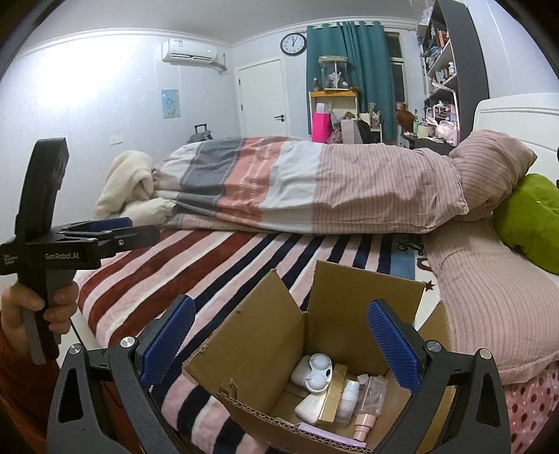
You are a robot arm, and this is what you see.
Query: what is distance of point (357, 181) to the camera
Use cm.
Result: 55.0
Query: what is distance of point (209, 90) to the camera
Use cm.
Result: 255.1
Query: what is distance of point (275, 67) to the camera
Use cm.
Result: 252.5
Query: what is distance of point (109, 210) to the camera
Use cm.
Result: 70.1
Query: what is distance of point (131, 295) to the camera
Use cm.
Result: 43.1
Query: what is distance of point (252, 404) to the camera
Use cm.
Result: 18.1
